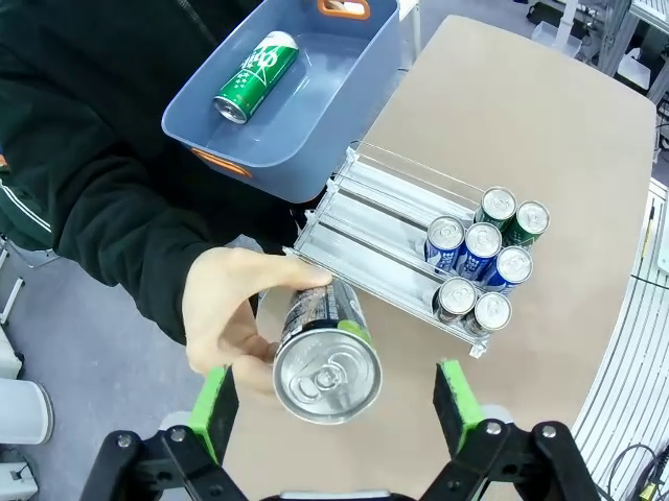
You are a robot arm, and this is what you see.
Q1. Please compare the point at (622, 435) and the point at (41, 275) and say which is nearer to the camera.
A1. point at (622, 435)

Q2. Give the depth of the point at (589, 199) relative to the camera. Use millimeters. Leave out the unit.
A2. 609

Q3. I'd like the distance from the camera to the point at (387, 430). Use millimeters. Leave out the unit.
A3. 562

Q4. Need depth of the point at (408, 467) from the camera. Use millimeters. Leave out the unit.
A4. 536

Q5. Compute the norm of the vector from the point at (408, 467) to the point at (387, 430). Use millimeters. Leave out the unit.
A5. 73

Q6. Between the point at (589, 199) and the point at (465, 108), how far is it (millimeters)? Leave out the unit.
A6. 315

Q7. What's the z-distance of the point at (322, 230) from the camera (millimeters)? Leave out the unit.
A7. 685

